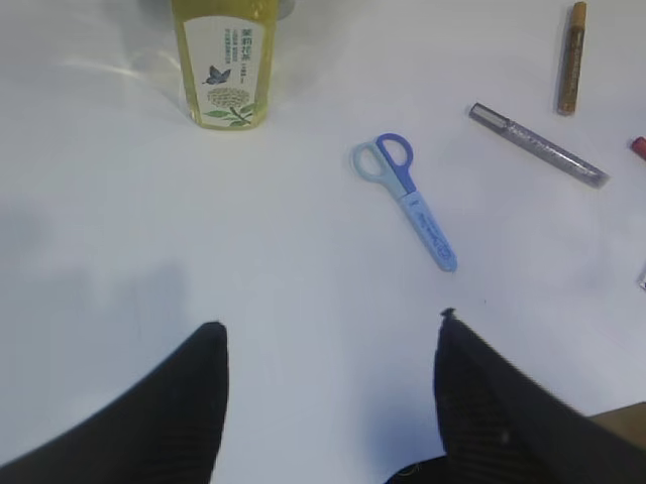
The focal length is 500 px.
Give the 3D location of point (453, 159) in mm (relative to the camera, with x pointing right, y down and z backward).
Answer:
(109, -55, -417)

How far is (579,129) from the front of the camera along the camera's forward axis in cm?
44.9

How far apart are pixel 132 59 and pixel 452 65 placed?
0.271 meters

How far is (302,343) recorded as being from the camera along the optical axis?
349 millimetres

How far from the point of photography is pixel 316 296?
361mm

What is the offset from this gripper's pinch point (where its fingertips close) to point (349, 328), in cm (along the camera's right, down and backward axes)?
(1.7, 4.3, -23.8)

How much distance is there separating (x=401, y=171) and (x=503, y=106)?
0.124 metres

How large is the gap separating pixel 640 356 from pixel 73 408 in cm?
41.2

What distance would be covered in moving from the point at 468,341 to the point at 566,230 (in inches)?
13.94

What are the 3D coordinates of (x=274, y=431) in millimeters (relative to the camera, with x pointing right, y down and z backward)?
(-32, 136, -329)

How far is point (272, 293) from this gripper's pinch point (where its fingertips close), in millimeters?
239

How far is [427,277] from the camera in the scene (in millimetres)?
381

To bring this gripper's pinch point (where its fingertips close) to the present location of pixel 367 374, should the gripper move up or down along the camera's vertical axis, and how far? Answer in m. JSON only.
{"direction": "down", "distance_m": 0.073}

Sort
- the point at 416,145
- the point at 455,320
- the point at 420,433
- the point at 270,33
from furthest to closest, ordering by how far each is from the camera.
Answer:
the point at 416,145 → the point at 455,320 → the point at 420,433 → the point at 270,33

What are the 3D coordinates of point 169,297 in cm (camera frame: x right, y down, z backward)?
(-10.6, 5.0, -34.3)

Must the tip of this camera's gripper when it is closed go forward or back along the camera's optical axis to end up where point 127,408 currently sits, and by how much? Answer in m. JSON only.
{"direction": "back", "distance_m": 0.040}

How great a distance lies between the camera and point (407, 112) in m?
0.423

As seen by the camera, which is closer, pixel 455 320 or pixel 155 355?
pixel 155 355

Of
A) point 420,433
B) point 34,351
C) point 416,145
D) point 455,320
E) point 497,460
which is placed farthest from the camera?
point 416,145

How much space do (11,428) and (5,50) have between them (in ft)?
0.888

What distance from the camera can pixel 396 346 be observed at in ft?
1.182

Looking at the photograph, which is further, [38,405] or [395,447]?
[395,447]

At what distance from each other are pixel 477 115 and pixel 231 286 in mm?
252

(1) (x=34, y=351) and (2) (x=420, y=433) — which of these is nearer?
(1) (x=34, y=351)

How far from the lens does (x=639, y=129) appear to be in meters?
0.461

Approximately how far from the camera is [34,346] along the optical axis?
1.050 feet

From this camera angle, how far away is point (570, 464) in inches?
2.56
